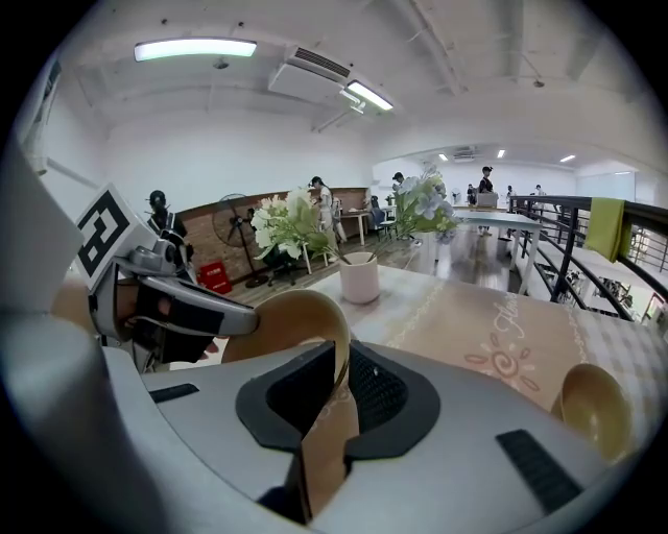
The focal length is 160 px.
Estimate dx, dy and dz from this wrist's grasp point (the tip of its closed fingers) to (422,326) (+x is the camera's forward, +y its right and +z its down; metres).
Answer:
(0.129, 0.144, 0.044)

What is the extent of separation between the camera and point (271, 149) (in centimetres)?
220.5

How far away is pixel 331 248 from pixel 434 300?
0.778 ft

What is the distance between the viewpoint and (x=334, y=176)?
10.169 ft

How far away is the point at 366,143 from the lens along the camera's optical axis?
340.0cm

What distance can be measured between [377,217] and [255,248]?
261.1cm

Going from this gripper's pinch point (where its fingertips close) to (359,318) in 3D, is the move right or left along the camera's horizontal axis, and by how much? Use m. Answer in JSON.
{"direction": "right", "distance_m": 0.045}

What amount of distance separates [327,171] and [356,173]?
83.6 centimetres

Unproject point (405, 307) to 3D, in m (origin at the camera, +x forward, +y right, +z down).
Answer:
(0.291, 0.130, 0.076)

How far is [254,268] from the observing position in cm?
249.2

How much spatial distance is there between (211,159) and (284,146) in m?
1.243

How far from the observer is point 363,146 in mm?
3354

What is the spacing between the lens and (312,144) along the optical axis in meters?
2.615

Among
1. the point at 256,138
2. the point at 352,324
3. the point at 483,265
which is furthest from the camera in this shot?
the point at 256,138

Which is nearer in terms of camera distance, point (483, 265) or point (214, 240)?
point (483, 265)

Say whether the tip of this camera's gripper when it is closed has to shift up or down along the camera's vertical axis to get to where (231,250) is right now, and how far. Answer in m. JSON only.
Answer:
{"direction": "up", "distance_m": 0.328}

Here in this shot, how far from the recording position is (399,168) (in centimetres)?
367.1

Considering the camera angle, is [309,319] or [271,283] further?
[271,283]

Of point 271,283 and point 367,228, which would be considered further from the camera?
point 367,228

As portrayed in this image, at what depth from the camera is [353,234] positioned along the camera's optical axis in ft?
12.363

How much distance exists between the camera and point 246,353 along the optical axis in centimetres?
13.2

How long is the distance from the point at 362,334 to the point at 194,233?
2737 millimetres

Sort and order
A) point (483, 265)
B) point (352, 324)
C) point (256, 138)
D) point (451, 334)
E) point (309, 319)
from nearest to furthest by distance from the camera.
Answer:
point (309, 319) < point (451, 334) < point (352, 324) < point (483, 265) < point (256, 138)

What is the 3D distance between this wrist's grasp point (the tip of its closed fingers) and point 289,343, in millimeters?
63

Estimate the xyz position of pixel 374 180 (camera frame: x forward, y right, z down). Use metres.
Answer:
(3.747, 0.915, -2.263)

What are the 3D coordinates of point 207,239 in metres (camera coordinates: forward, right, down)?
(1.953, -1.971, -0.433)

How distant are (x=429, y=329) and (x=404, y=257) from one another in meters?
2.411
